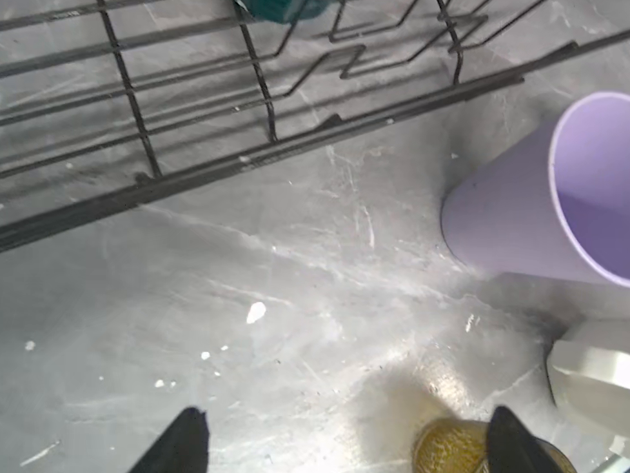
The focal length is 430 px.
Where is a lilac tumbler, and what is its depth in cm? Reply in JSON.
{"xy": [583, 206], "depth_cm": 26.3}
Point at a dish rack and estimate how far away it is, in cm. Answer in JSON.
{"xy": [15, 77], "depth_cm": 25.4}
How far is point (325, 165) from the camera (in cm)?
29.7
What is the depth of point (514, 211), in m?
0.218
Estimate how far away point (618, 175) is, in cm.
23.9
